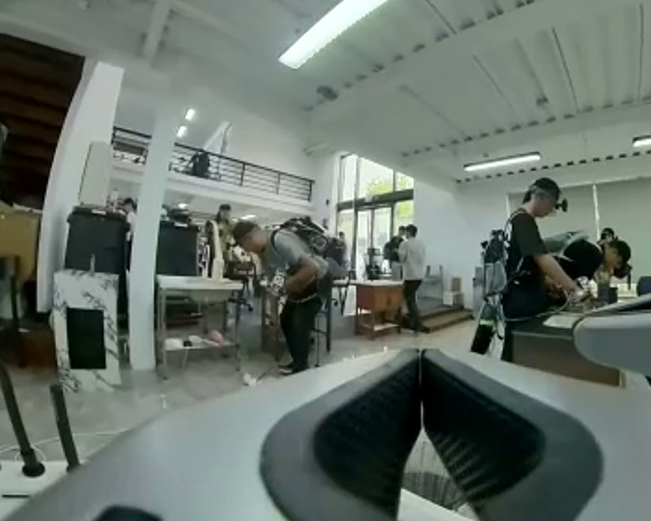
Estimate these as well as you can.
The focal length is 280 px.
In camera coordinates, the spot at pixel column 336, row 310 has a depth of 4.25 m.
In camera coordinates, the spot at pixel column 327, row 319 has a depth of 3.27 m.
In camera coordinates, the spot at pixel column 551, row 95 has a depth of 1.91 m.
In camera coordinates, the spot at pixel column 178, row 323 has a depth of 2.88 m.
In camera coordinates, the spot at pixel column 282, row 91 has a depth of 2.91 m.
In camera coordinates, the spot at pixel column 542, row 345 has a depth of 0.92 m.
The depth of the spot at pixel column 473, row 62 is 1.82 m.
